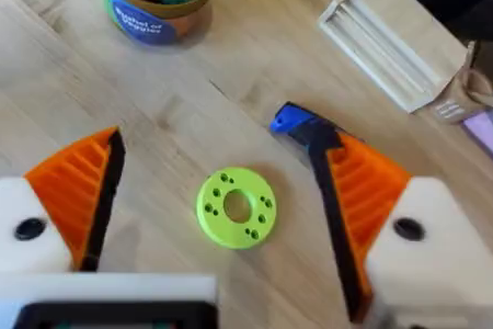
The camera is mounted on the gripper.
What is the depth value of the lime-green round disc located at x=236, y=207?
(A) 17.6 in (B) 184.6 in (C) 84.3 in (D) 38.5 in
(A) 17.6 in
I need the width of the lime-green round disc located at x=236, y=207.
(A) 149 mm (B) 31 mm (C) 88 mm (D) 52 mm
(C) 88 mm
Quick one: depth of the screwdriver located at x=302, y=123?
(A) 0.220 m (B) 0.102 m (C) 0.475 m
(C) 0.475 m
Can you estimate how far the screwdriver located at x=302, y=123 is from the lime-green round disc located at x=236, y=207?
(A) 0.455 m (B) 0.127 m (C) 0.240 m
(B) 0.127 m
